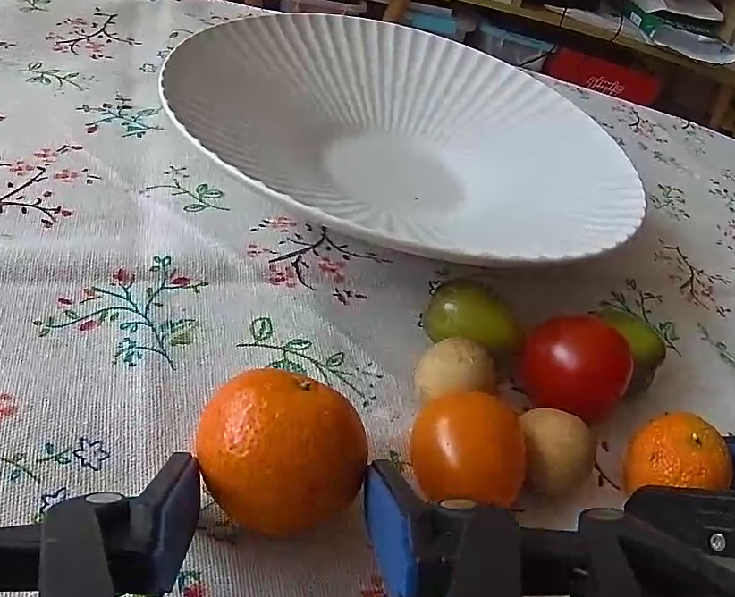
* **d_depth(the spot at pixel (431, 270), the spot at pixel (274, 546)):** 10 cm
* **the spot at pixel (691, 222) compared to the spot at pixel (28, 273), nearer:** The spot at pixel (28, 273)
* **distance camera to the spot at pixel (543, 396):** 21 cm
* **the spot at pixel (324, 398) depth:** 15 cm
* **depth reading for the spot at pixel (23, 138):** 26 cm
